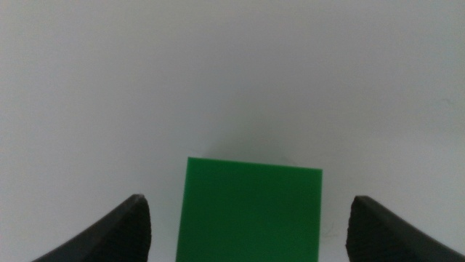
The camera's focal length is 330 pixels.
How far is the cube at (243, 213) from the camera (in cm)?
12.3
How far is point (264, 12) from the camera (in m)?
0.172
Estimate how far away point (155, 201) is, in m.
0.160
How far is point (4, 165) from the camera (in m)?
0.158
